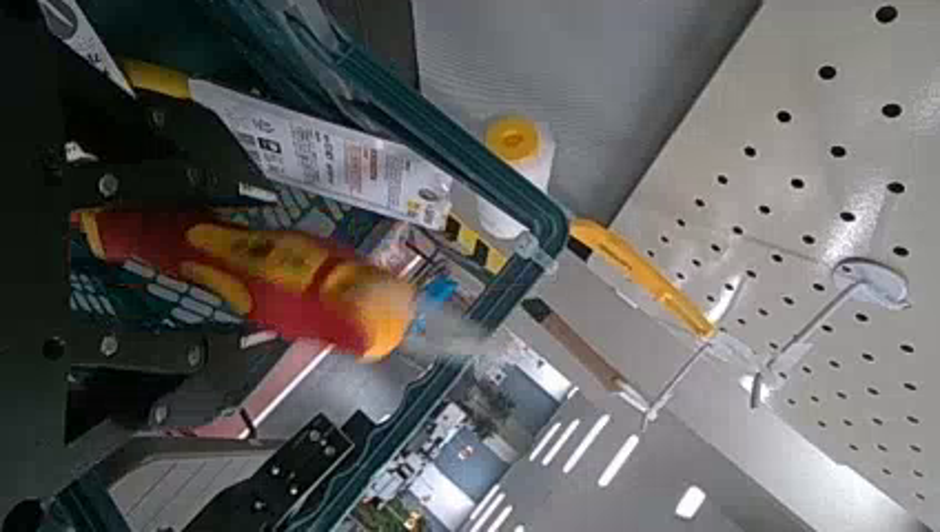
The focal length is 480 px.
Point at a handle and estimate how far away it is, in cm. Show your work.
Location: (595, 238)
Opposite edges: (575, 219), (715, 332)
Apparent span = √((715 − 575)² + (332 − 219)²) = 180 px
True span ≈ 9.4 cm
Depth = focal length × true span / apparent span = 480 × 9.4 / 180 = 25.1 cm
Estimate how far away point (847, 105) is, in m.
0.21
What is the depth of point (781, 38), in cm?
20.6
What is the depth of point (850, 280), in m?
0.27
